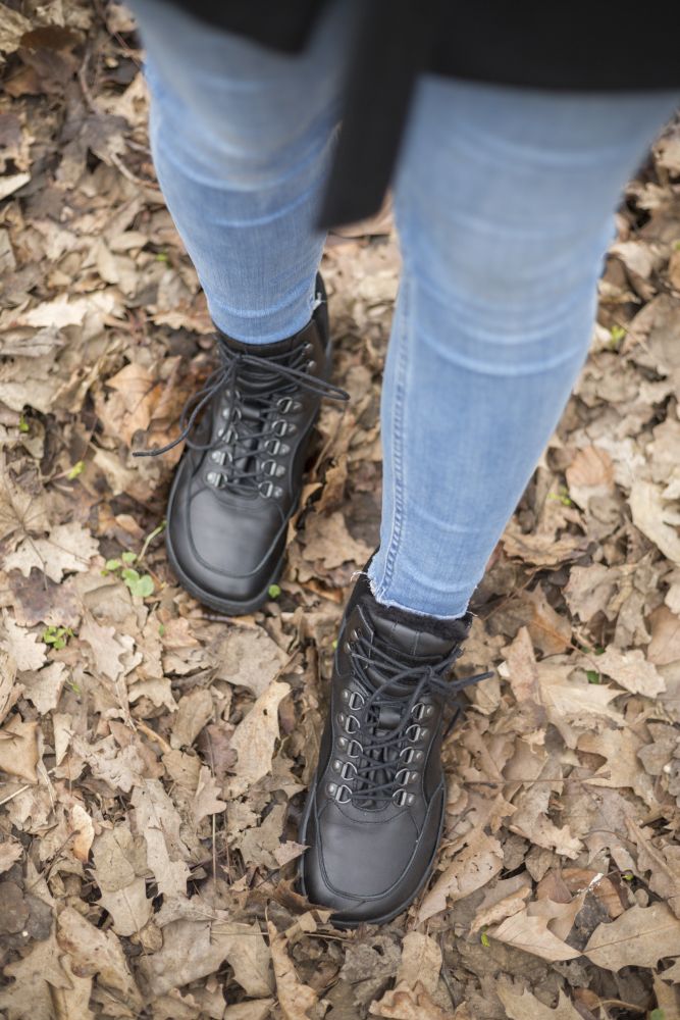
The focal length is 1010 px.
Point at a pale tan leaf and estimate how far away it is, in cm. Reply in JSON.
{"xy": [161, 836], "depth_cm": 81.3}
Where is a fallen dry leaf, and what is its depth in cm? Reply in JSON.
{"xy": [256, 740], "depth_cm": 85.6}
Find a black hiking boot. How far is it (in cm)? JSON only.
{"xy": [381, 761], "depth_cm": 80.0}
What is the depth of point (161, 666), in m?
0.88
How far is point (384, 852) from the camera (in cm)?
79.9
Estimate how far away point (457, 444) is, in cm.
59.3
